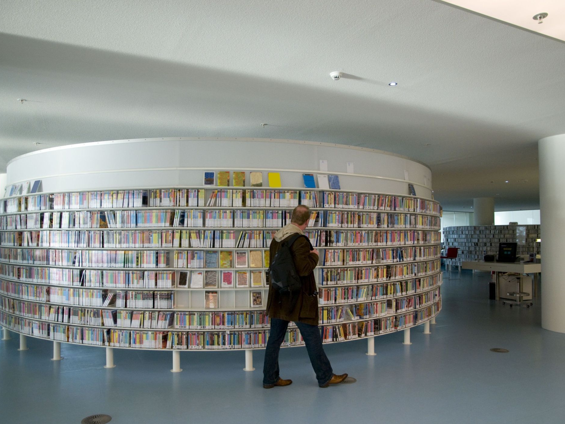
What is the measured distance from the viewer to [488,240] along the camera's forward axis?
16913 mm

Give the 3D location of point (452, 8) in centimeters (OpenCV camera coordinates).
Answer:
(119, -143, 305)

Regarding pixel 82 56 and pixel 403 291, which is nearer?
pixel 82 56

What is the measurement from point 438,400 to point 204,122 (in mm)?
4422

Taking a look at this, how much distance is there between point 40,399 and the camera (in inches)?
154

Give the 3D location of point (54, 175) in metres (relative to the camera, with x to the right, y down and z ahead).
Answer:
(-2.78, -0.44, 5.24)

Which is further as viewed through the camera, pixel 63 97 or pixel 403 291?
pixel 403 291

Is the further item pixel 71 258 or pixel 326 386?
pixel 71 258

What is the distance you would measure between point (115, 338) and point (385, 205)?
3.65 meters

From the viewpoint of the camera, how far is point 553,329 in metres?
6.57

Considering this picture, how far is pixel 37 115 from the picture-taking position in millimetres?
5605

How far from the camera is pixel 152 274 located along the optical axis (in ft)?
15.7

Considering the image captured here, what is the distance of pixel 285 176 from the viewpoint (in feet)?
16.6

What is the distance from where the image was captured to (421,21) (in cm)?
325

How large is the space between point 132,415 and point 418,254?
13.9ft

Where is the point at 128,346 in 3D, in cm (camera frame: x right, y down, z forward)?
(-171, 149, 478)

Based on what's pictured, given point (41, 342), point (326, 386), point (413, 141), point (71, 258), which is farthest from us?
point (413, 141)

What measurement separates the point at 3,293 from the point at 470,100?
6498 mm

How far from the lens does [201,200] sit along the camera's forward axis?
4.76 meters

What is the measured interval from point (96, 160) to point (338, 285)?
3.19 m

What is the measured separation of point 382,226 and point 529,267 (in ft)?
17.0

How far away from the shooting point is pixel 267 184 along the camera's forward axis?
4.99 meters

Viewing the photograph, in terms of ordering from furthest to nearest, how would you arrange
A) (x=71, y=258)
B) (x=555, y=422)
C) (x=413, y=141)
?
(x=413, y=141), (x=71, y=258), (x=555, y=422)
